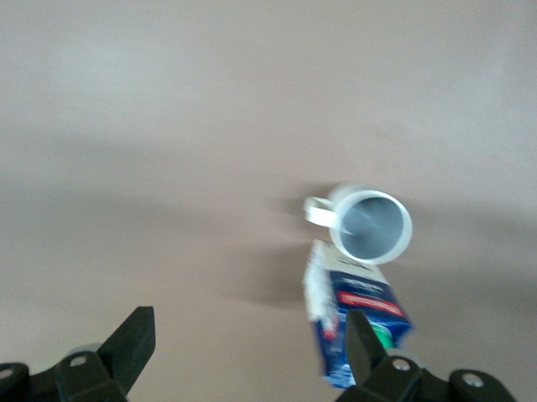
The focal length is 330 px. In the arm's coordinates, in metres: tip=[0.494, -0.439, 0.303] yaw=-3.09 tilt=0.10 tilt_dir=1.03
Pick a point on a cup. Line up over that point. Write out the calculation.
Cup: at (370, 224)
Spot straight below the gripper: (275, 212)
Offset right in the picture ≈ 0.131 m
Offset up in the picture ≈ -0.018 m
Picture right, in the arm's axes = (cos(yaw), sin(yaw)) = (cos(-3.09), sin(-3.09)) = (-0.999, -0.052)
Picture up, in the arm's axes = (-sin(yaw), cos(yaw)) = (0.052, -0.999)
Move = offset right × picture right + offset up × picture up = 0.131 × (-0.999, -0.052) + (-0.018) × (0.052, -0.999) = (-0.132, 0.011) m
Target = tip + move = (0.494, -0.439) + (-0.132, 0.011) = (0.362, -0.428) m
Length of the move = √((-0.132)² + 0.011²) = 0.132 m
Lined up before moving (within 0.02 m)? 0.132 ≥ 0.02, so no
